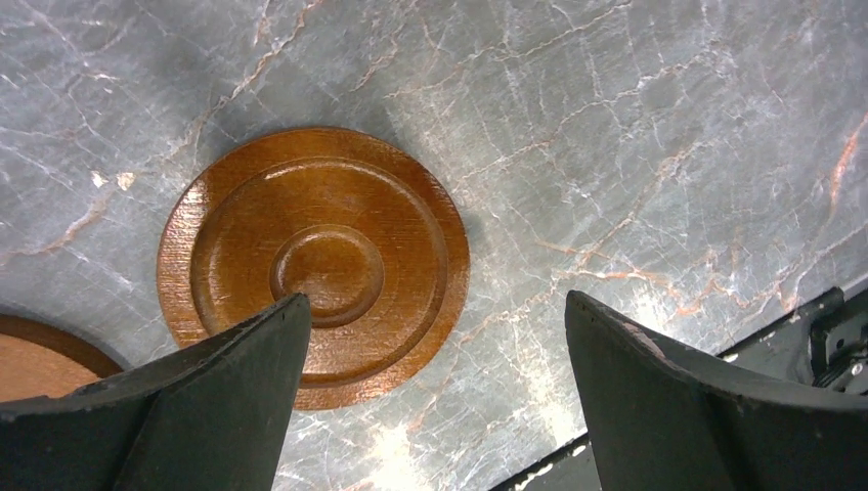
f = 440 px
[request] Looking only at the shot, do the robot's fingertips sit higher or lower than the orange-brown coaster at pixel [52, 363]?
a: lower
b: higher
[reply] b
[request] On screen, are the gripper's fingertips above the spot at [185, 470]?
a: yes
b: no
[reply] a
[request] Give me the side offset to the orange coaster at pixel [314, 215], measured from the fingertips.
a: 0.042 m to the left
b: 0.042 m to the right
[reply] a
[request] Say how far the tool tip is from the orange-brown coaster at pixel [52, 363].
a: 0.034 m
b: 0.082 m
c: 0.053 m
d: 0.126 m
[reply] d
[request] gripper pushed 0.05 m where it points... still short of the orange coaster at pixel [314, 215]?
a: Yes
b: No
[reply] b
